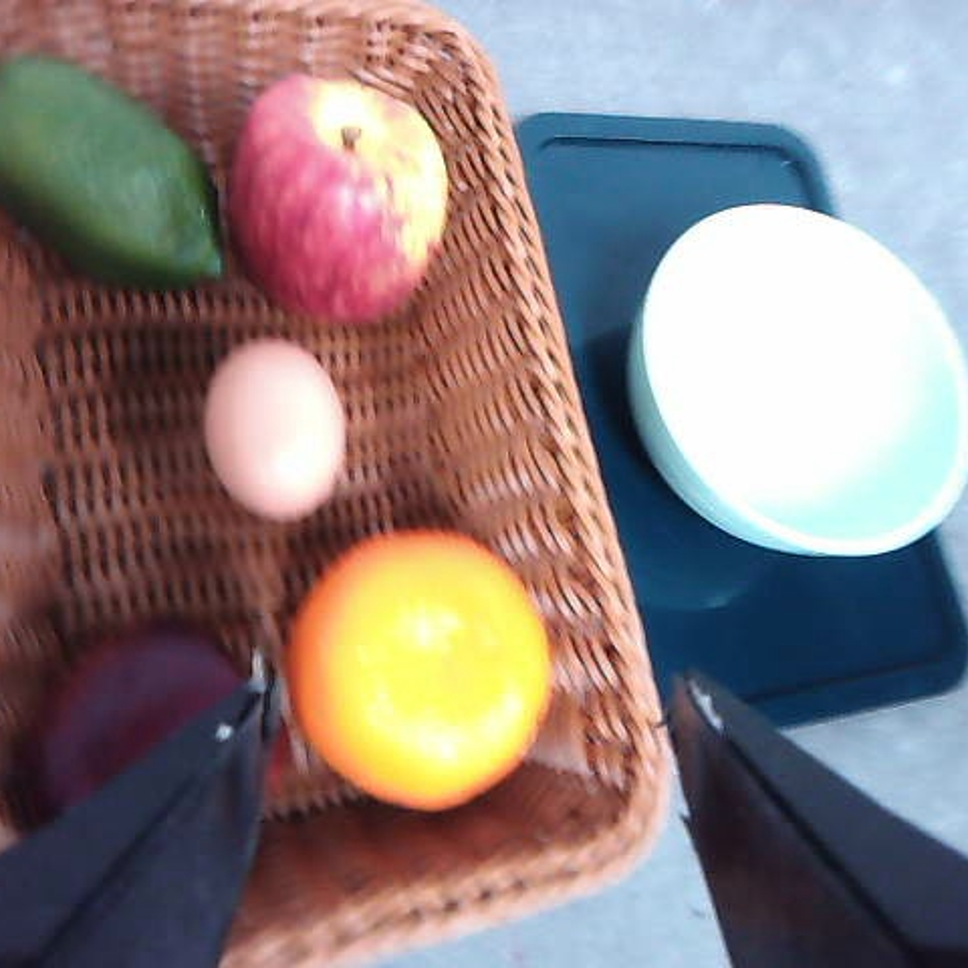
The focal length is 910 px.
What is the depth value of the basket (inches)? Just the number.

11.4

What distance is the orange from the camera at (inches)? Just the number.

9.9

Not the length, the width: how wide is the egg (inches)? Just the number.

1.7

please estimate depth for the red apple at (339,182)
[inches] Just the number.

10.8

width check, the orange vs 6 inches: is it wider
Answer yes or no.

No.

Ignore everything else; how wide is the red apple at (339,182) (inches)? Just the number.

2.6

Tell me the distance between the basket at (57,513) and the egg at (277,418). [inches] Just the number.

3.1

